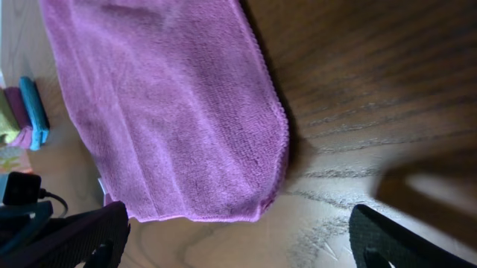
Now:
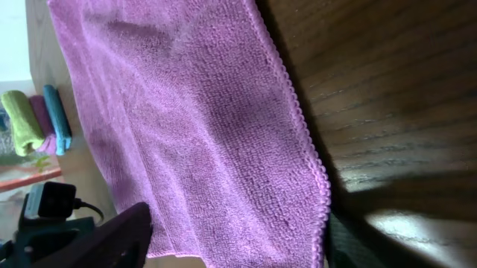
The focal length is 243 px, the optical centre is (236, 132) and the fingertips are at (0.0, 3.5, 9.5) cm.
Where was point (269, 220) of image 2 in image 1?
[243, 160]
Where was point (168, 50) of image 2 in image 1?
[160, 26]
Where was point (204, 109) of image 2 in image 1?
[191, 72]
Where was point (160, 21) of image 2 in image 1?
[152, 5]
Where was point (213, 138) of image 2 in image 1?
[198, 95]
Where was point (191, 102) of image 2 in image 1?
[179, 68]
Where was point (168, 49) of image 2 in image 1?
[160, 25]
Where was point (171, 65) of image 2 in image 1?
[164, 36]
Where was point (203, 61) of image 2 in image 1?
[191, 33]
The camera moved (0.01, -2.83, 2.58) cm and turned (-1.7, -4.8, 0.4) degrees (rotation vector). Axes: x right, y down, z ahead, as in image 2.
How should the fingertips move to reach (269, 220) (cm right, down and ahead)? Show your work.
Same point in image 1: (243, 160)
Lens distortion: small
Corrected for the turn = (243, 160) rotated by (1.7, 4.8, -0.4) degrees = (264, 153)
Shift in y = 153 - 220 = -67 px
Pixels from centre = 153 - 132 = 21 px
Depth = (focal length × move down - pixels from centre × move ahead) / shift = (243 × (-2.83) - 21 × 2.58) / (-67) = (-687.69 - 54.18) / (-67) = -741.87 / (-67) = 11.1 cm
Right of the camera = (x - centre x) × depth / focal length = (269 - 236) × 11.1 / 243 = 1.5 cm
Down from the camera = (y - centre y) × depth / focal length = (220 - 132) × 11.1 / 243 = 4.0 cm
From the fingertips = (right, down, depth) - fingertips = (1.5, 4.0, 11.1) - (0.0, 3.5, 9.5) = (1.5, 0.5, 1.6) cm
If I closed now, would that point be between the fingertips? maybe
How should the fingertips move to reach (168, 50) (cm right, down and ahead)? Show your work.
Same point in image 1: (160, 26)
Lens distortion: small
Corrected for the turn = (160, 26) rotated by (1.7, 4.8, -0.4) degrees = (180, 20)
Shift in y = 20 - 50 = -30 px
Pixels from centre = 20 - 132 = -112 px
Depth = (focal length × move down - pixels from centre × move ahead) / shift = (243 × (-2.83) - (-112) × 2.58) / (-30) = (-687.69 - (-288.96)) / (-30) = -398.73 / (-30) = 13.3 cm
Right of the camera = (x - centre x) × depth / focal length = (168 - 236) × 13.3 / 243 = -3.7 cm
Down from the camera = (y - centre y) × depth / focal length = (50 - 132) × 13.3 / 243 = -4.5 cm
From the fingertips = (right, down, depth) - fingertips = (-3.7, -4.5, 13.3) - (0.0, 3.5, 9.5) = (-3.7, -8.0, 3.8) cm
If I closed now, would that point be between the fingertips? no
